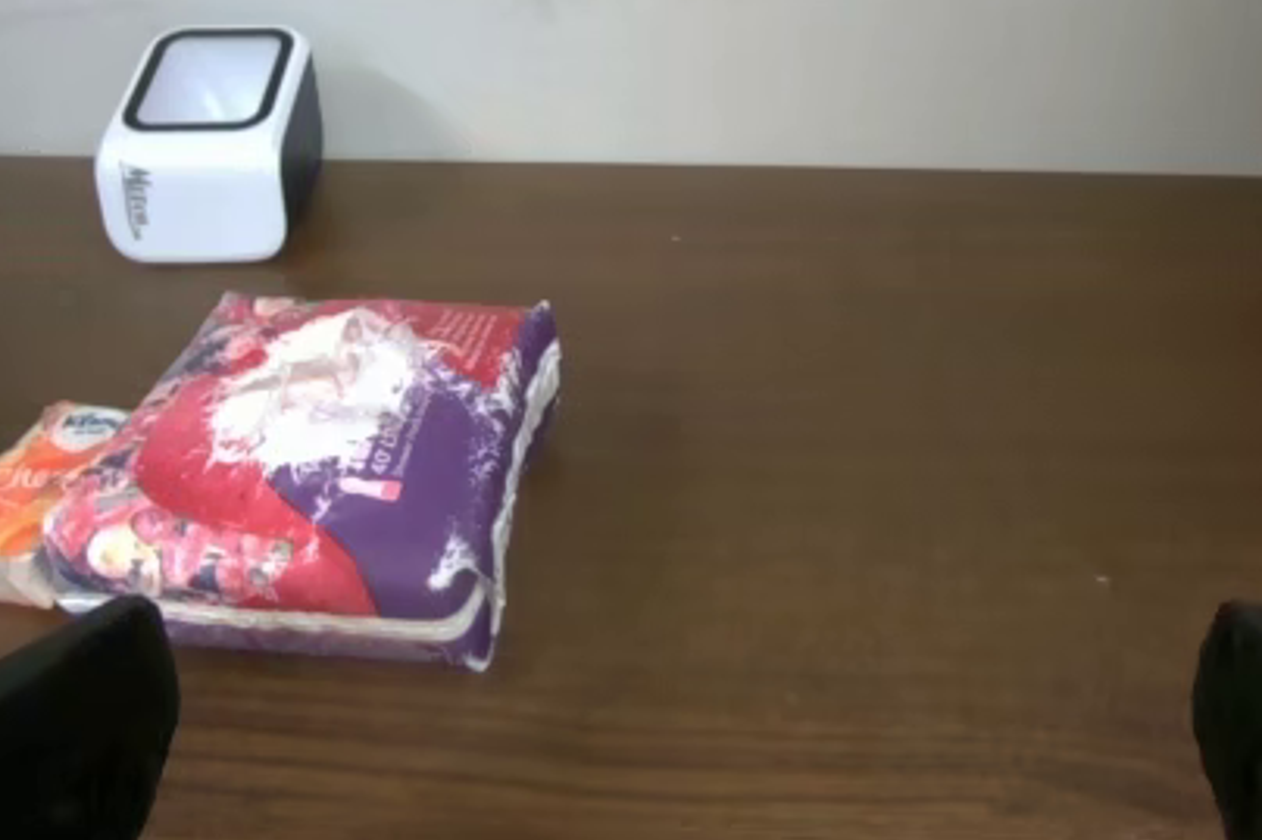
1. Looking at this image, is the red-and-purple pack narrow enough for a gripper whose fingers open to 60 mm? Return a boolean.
false
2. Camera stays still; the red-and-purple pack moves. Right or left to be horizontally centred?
right
